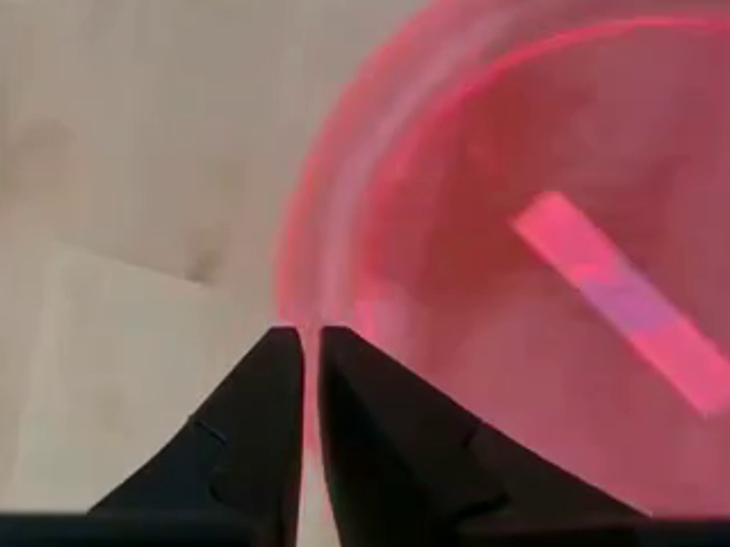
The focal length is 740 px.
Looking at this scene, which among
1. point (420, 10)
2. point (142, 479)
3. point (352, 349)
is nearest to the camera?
point (142, 479)

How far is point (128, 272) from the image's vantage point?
7.27 inches

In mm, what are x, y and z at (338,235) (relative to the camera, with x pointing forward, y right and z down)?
(178, -7, -9)

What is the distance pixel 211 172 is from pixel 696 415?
0.407 feet

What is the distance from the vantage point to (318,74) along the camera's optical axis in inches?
6.74

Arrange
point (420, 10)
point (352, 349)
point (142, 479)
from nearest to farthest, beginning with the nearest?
point (142, 479) < point (352, 349) < point (420, 10)

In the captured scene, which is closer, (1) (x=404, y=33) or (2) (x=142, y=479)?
(2) (x=142, y=479)

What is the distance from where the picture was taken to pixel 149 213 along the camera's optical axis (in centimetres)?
18.1

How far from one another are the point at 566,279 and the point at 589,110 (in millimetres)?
37

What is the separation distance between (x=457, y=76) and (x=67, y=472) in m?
0.15

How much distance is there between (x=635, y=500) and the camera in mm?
185

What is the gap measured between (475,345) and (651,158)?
5.5 cm

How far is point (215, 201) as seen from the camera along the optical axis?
0.18 meters

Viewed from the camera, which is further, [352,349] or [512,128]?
[512,128]

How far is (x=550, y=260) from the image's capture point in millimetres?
175

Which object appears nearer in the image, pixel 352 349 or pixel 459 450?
pixel 459 450

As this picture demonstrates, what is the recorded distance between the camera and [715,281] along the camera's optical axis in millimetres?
173

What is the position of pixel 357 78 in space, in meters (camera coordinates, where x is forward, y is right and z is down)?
(0.171, -0.002, -0.045)

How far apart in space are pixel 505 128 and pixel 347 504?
0.341ft

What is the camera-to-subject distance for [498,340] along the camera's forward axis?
0.589ft

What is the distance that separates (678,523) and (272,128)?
0.15 m

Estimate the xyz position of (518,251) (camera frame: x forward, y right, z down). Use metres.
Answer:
(0.175, 0.034, -0.005)

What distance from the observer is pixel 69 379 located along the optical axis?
0.19 metres
